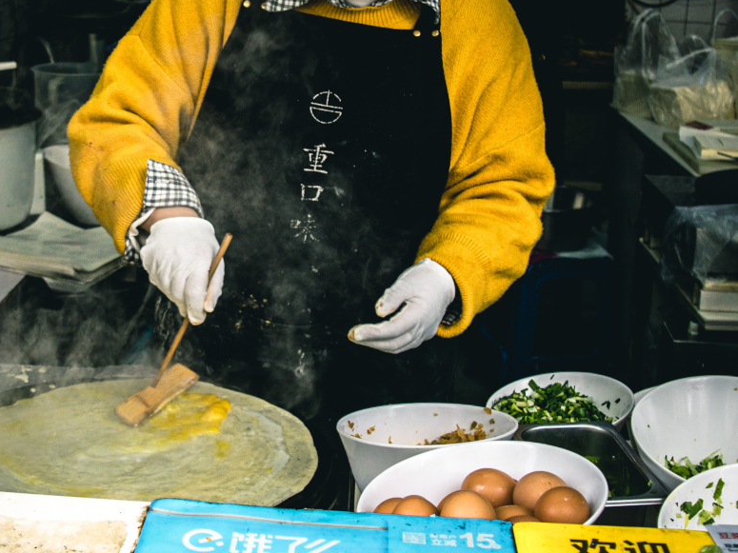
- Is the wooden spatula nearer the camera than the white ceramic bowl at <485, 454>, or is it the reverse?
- The white ceramic bowl.
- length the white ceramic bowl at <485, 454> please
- 20.6 centimeters.
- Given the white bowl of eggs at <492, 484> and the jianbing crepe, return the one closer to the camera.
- The white bowl of eggs.
